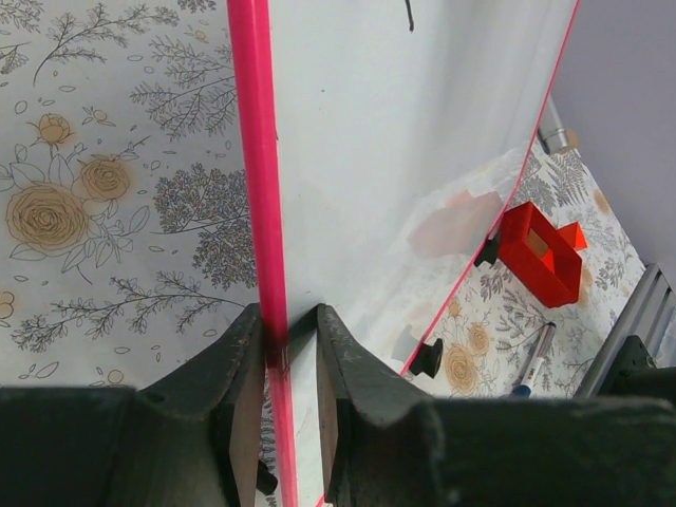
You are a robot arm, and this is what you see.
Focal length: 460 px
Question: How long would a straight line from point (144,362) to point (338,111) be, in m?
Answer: 0.185 m.

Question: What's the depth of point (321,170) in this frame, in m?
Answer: 0.121 m.

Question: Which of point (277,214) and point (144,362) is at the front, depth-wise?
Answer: Point (277,214).

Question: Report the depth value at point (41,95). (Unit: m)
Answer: 0.249 m.

